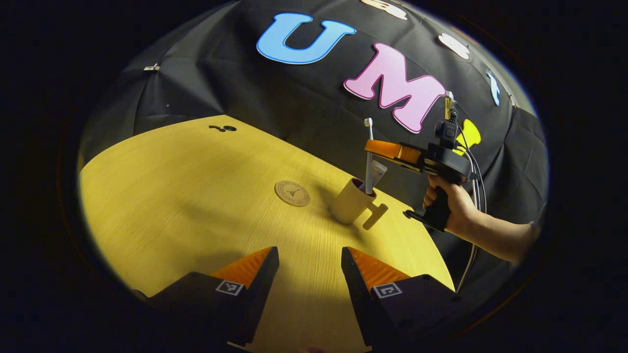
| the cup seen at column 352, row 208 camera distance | 34 centimeters |
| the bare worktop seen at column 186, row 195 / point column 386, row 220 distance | 56 centimeters |
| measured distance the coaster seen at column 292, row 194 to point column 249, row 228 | 15 centimeters |
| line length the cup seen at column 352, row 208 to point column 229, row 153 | 35 centimeters |
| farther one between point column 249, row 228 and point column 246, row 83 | Point column 246, row 83 |
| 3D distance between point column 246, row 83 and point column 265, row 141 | 30 centimeters |
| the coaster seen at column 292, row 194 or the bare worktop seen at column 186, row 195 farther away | The coaster |
